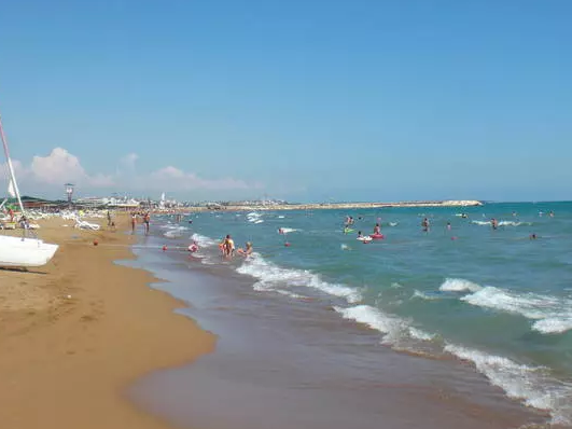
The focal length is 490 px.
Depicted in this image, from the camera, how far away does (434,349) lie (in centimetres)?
982

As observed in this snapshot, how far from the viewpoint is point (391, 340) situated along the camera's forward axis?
10.6m

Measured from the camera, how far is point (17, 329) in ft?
30.3

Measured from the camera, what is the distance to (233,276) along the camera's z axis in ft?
69.1

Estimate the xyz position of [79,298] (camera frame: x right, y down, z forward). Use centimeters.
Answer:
(-550, 223, 1323)

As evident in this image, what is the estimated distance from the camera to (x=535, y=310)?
42.7 ft

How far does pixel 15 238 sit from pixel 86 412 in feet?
38.5

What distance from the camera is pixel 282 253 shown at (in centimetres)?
3090

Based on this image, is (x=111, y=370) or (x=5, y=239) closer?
(x=111, y=370)

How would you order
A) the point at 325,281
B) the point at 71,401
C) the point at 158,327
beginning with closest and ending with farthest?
the point at 71,401
the point at 158,327
the point at 325,281

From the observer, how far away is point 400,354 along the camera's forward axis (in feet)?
31.3

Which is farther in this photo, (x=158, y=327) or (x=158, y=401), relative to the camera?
(x=158, y=327)

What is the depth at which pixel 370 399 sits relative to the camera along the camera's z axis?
7.21m

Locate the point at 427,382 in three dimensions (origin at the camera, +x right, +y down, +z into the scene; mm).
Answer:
(2293, 2725, 7943)

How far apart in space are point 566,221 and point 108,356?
70443 mm

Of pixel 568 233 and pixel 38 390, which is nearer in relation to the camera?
pixel 38 390

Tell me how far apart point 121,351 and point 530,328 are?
886cm

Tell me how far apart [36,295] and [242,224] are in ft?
212

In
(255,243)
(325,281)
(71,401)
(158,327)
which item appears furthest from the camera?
(255,243)

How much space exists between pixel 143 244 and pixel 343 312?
27499 mm

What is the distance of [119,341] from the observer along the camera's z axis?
9.64 m

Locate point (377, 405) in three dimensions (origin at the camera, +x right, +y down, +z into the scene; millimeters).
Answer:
(1302, 2720, 6959)

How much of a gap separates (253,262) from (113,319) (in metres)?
15.1
